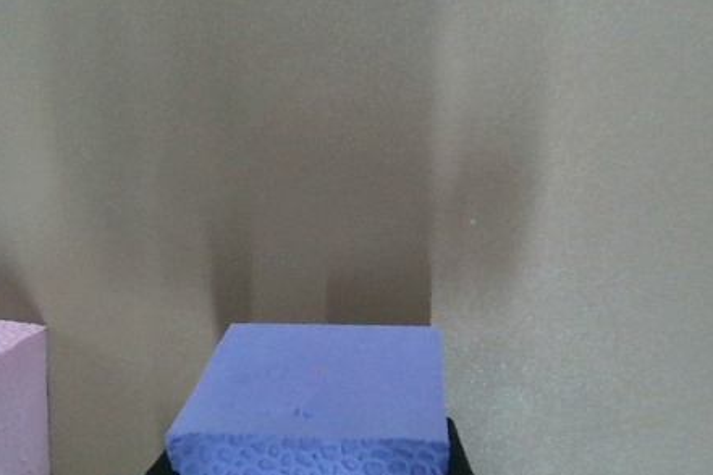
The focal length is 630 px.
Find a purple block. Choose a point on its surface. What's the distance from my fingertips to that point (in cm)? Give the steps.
Where the fingertips would meet: pixel (319, 471), depth ~ 16.4 cm
Purple block: pixel (309, 433), depth ~ 12.2 cm
Forward = object depth - fingertip depth = 12.2 - 16.4 = -4.2 cm
Right of the fingertips ~ 0.1 cm
Down from the fingertips ~ -2.3 cm
Distance = sqrt(forward**2 + right**2 + down**2) = sqrt((-4.2)**2 + 0.1**2 + (-2.3)**2) = 4.8 cm
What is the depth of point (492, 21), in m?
0.176
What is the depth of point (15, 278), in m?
0.207
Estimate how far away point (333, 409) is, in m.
0.130
